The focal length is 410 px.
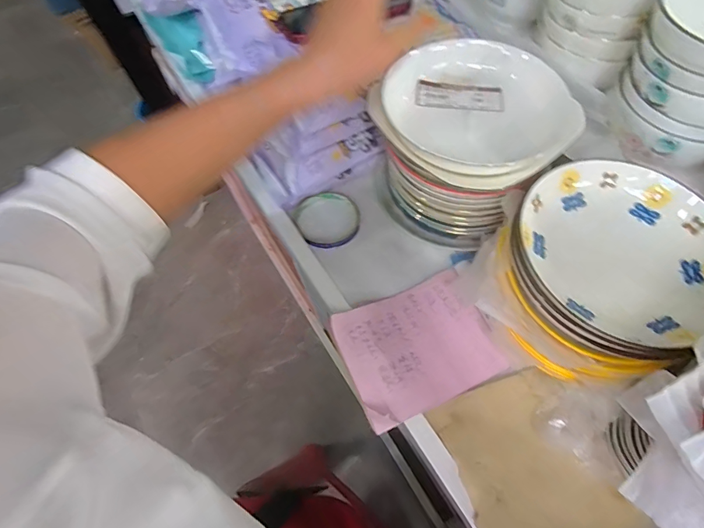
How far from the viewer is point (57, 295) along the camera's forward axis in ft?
0.831

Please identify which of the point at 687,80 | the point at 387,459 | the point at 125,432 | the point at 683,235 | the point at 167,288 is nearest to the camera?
the point at 125,432

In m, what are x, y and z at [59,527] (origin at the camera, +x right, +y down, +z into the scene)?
(-0.122, 0.110, 0.178)

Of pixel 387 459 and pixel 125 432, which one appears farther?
pixel 387 459

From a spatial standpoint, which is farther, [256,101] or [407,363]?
[407,363]

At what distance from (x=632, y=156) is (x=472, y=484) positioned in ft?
1.199

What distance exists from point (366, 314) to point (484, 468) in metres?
0.186

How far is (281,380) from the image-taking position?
110.5cm

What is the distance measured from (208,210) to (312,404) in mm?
703

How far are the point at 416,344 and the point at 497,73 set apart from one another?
316 mm

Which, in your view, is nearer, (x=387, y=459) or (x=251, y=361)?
(x=387, y=459)

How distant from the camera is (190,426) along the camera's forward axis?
1051mm

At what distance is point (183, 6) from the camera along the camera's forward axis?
1.806 feet

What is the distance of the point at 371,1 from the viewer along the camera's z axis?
1.047ft

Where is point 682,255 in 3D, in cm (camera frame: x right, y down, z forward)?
(30.5, -0.8, 35.6)

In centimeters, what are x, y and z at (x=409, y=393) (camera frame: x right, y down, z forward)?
(5.8, 12.8, 39.8)

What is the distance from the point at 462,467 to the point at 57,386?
318 mm

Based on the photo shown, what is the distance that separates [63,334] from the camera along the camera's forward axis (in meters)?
0.251

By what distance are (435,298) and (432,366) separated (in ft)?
0.258

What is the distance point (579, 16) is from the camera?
40.9cm

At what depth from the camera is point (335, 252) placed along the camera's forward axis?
0.504 m

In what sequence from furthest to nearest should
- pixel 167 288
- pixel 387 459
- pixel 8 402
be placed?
pixel 167 288
pixel 387 459
pixel 8 402

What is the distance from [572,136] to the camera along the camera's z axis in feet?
1.287
